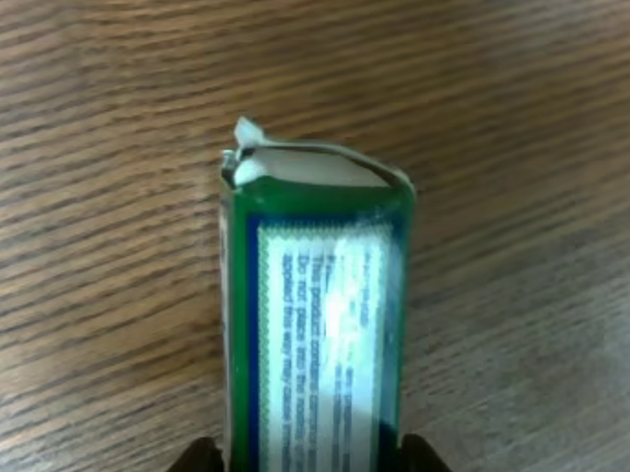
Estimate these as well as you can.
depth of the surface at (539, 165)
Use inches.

5.1 in

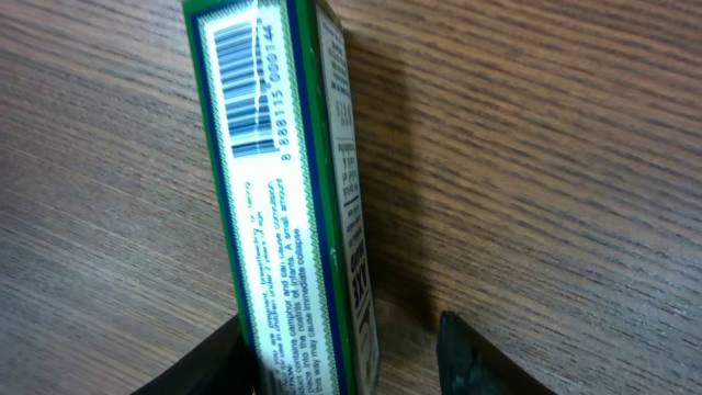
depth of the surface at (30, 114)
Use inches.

4.5 in

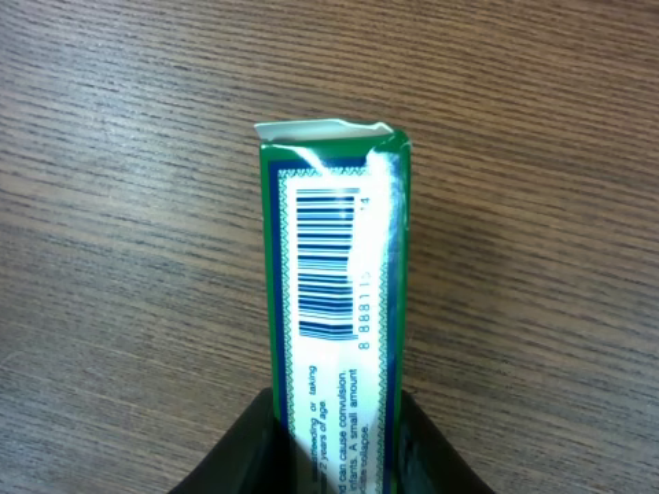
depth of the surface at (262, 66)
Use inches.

5.3 in

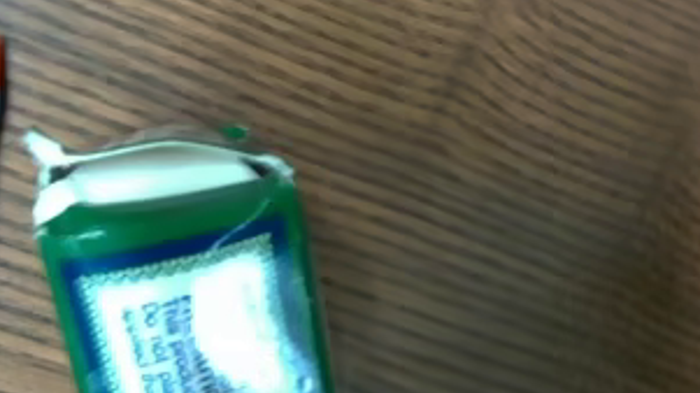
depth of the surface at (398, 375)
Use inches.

4.5 in

